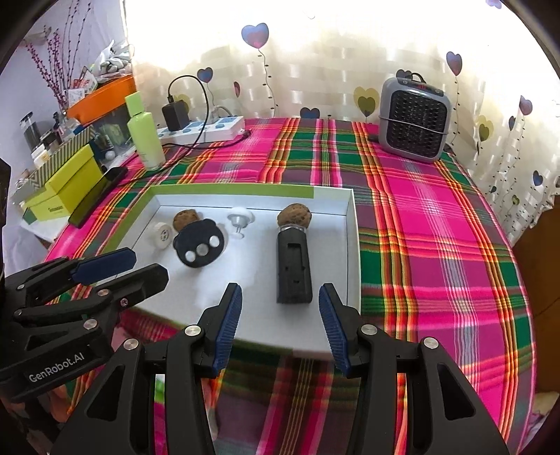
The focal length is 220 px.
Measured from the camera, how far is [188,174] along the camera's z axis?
0.307 meters

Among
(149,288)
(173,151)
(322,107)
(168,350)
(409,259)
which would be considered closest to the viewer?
(168,350)

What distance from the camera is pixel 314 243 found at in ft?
0.650

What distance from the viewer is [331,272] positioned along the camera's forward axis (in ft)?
0.580

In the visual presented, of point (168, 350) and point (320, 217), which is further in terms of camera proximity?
point (320, 217)

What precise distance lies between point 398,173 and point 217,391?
13.12 inches

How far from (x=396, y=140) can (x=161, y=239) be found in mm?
351

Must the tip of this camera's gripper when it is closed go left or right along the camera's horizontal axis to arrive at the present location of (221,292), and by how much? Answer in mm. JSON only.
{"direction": "left", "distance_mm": 49}

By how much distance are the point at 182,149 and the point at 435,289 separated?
463 mm

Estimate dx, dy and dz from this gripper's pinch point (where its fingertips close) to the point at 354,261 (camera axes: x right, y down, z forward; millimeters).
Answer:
(56, -16, 25)

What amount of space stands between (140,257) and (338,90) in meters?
0.497

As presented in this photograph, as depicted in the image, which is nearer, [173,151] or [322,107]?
[173,151]

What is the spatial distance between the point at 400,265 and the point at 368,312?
5.7 centimetres

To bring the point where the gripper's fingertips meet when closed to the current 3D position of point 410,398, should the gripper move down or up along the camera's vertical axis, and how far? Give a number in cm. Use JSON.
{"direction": "down", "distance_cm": 2.5}

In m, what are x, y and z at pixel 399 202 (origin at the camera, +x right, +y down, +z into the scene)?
(0.146, -0.038, 0.227)

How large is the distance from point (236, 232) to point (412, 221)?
7.53 inches

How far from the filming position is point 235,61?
37.1 cm

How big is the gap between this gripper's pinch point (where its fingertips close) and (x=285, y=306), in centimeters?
3.8

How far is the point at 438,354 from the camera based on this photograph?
54 mm

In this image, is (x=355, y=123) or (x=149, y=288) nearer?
(x=149, y=288)

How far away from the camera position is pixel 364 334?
0.239 feet

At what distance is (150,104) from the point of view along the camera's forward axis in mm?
449

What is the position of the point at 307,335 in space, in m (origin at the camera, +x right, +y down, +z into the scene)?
(0.021, 0.074, 0.145)

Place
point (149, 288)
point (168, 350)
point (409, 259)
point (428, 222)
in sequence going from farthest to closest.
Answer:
point (428, 222) → point (409, 259) → point (149, 288) → point (168, 350)

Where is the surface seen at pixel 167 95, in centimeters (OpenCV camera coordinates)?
(-31.1, -39.2, 45.2)

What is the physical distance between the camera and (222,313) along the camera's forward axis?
0.089m

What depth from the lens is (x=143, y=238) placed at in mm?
222
